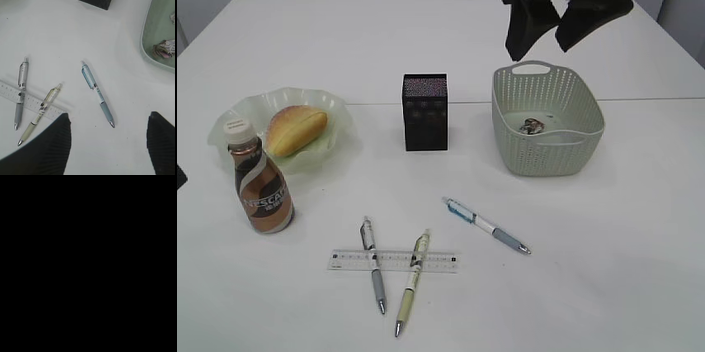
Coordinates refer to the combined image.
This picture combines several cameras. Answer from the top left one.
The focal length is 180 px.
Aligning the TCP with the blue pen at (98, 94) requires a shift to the left.
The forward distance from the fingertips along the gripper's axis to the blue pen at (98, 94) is 220 millimeters.
